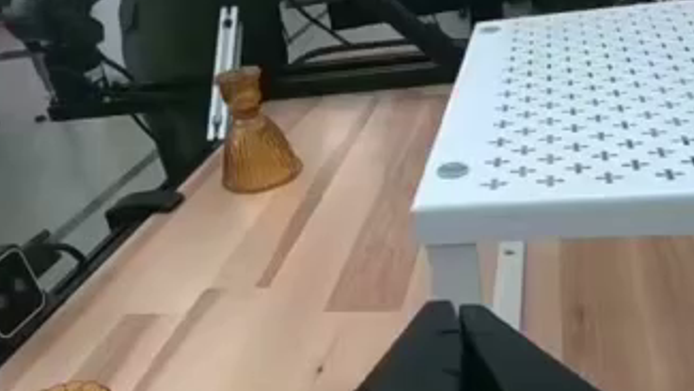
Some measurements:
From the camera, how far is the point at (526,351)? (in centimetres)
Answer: Roughly 8.3 cm from the viewpoint.
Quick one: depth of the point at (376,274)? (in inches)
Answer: Close to 16.8 in.
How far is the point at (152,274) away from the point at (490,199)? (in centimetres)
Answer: The distance is about 34.0 cm.
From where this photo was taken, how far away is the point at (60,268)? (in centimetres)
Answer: Looks like 49.9 cm.
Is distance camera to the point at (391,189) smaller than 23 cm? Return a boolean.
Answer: False
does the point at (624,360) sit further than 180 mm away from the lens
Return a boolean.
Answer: True
